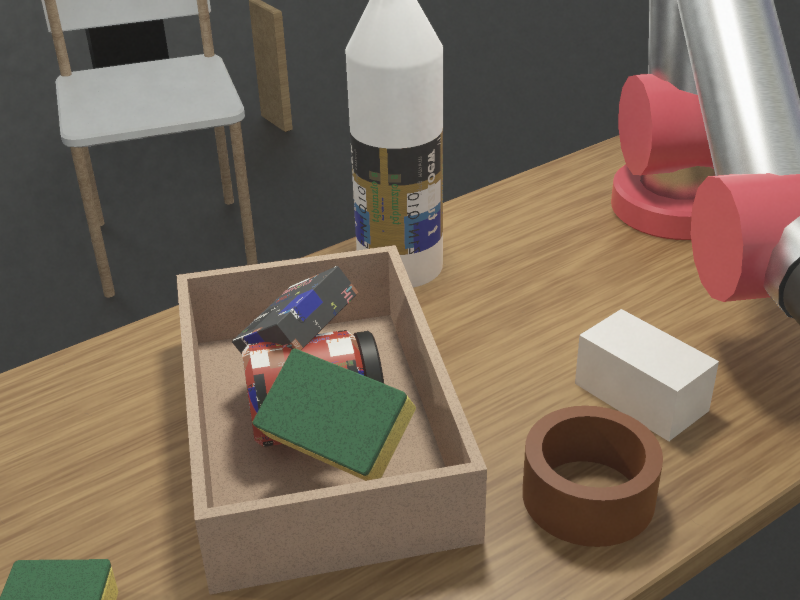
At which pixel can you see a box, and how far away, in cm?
(300, 311), 81.0 cm

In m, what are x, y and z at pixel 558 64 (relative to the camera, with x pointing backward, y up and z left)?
(-3.876, 0.890, -0.599)

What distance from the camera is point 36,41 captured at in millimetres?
4198

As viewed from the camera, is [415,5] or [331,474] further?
[415,5]

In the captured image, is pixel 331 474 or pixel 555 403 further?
pixel 555 403

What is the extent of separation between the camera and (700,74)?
90.7 cm

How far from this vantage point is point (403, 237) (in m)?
0.988

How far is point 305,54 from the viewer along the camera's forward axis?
13.176ft

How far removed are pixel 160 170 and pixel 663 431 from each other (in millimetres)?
2653

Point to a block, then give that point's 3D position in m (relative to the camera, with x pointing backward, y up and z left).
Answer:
(645, 373), at (-0.824, -0.059, -0.197)

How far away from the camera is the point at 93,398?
895 millimetres

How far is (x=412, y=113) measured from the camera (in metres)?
0.917

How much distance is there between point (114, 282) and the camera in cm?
273.1

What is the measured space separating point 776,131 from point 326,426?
17.49 inches

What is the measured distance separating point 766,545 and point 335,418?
146.9 centimetres

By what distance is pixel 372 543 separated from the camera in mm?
725

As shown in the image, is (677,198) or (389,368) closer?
(389,368)

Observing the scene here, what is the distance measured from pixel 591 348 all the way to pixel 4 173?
2.816m

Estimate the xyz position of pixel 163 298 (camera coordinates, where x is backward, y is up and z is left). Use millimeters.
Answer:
(-2665, 4, 614)
